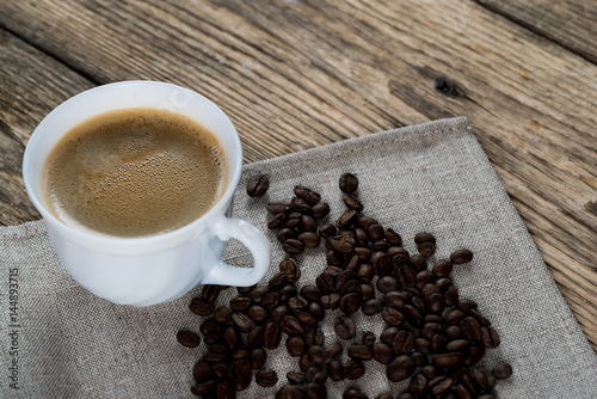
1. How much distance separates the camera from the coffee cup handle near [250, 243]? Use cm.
Around 43.0cm.
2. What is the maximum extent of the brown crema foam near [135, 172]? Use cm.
Around 8.1cm.
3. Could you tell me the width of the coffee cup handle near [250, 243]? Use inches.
Around 1.1in.
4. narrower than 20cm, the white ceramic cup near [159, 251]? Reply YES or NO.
YES.
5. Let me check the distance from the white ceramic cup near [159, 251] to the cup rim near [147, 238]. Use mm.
Around 10mm.
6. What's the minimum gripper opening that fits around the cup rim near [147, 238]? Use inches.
Around 3.4in.
